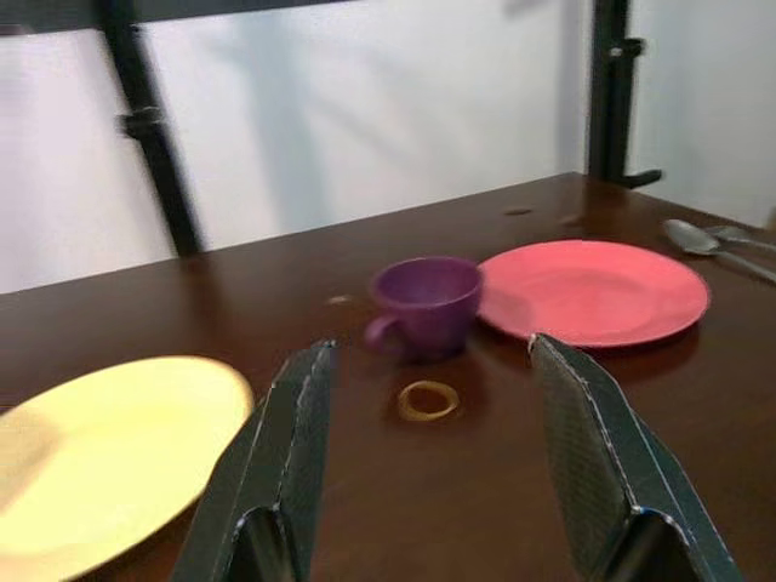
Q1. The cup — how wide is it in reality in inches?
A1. 2.9 inches

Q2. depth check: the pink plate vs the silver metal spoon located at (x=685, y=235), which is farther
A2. the silver metal spoon

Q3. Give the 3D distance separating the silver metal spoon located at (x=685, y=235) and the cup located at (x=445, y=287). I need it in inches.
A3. 11.4 inches

